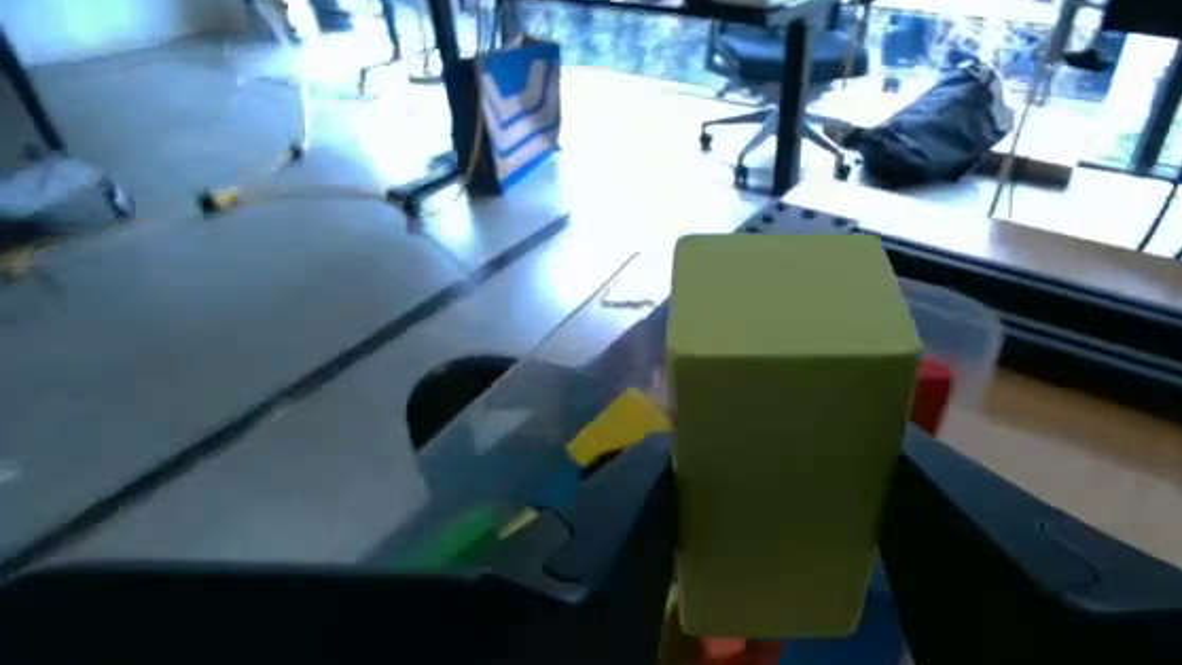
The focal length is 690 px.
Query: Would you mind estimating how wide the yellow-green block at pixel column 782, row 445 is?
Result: 28 mm
